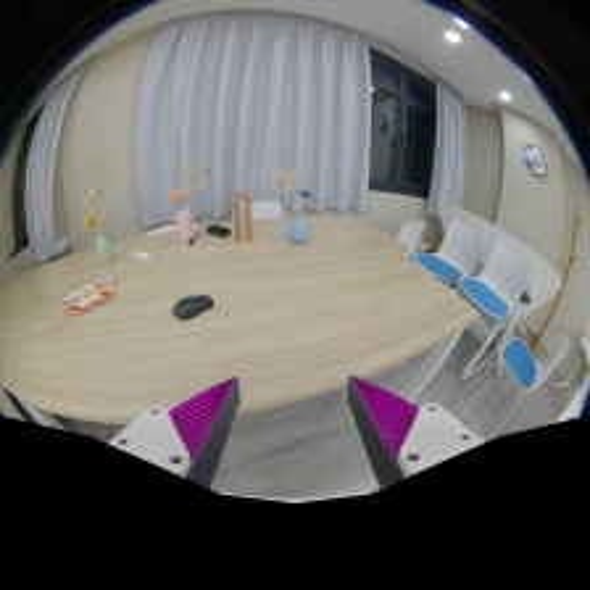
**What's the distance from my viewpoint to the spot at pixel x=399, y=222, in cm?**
215.8 cm.

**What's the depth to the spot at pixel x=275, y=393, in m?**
0.373 m.

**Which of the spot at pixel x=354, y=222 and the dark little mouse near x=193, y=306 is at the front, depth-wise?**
The dark little mouse near x=193, y=306.

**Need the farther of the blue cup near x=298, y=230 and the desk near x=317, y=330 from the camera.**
The blue cup.

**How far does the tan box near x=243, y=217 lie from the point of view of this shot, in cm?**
84.4 cm.

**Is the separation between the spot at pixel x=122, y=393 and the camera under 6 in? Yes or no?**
No.

